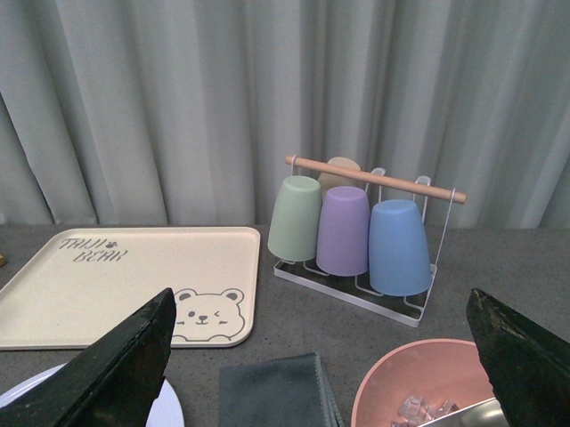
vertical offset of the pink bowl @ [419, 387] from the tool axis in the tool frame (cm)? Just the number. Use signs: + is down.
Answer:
24.5
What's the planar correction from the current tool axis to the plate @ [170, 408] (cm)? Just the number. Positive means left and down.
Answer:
(12.1, 26.6)
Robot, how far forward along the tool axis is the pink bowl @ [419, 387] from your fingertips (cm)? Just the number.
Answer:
13.9
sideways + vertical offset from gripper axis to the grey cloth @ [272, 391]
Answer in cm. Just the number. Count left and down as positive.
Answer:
(2.3, 28.3)
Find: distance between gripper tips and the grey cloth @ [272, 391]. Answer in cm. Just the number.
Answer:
32.5
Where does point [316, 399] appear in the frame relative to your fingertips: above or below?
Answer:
below
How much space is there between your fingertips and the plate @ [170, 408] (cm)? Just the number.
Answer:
32.0
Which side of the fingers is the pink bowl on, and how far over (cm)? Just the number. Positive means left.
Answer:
-12.2
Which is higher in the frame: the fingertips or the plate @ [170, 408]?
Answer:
the fingertips
